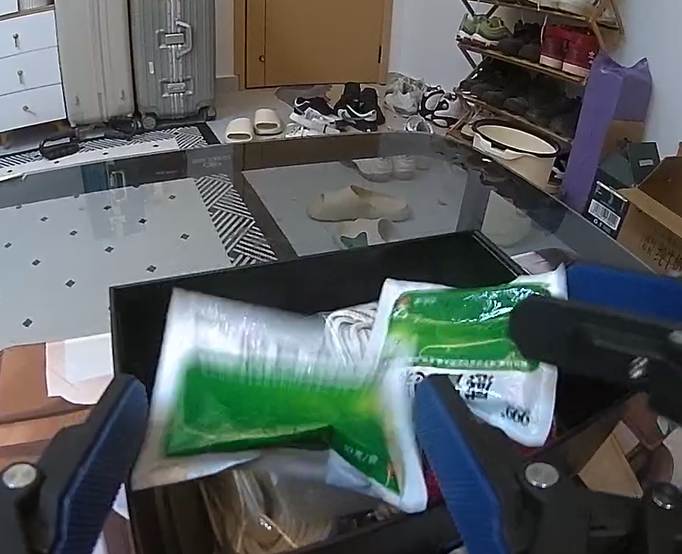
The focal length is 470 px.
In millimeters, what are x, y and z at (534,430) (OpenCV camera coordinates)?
(63, 49, 136)

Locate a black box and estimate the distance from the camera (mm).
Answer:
(285, 285), 197 mm

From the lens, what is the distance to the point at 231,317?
0.439 feet

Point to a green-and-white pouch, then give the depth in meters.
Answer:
[276,400], 0.114 meters

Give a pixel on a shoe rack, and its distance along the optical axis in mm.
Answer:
(535, 4), 1316 mm

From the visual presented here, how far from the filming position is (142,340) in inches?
6.82

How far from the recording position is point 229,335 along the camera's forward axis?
12.6 centimetres

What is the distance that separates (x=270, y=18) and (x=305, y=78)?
41.2 centimetres

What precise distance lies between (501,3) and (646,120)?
0.677m

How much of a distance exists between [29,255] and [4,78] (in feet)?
5.619

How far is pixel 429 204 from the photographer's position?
437 millimetres

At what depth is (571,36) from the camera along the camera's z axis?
4.218 ft

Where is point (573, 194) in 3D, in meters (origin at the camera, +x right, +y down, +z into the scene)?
(0.795, -0.269, 1.431)

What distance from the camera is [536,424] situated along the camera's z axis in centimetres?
13.8

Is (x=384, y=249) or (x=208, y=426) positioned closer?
(x=208, y=426)

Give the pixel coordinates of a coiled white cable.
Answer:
[346,324]

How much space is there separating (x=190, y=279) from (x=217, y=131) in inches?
70.16

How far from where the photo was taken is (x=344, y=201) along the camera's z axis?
42.6 cm

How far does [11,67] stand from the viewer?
1369 mm

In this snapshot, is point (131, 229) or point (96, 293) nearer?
point (96, 293)

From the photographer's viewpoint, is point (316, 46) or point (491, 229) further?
point (316, 46)
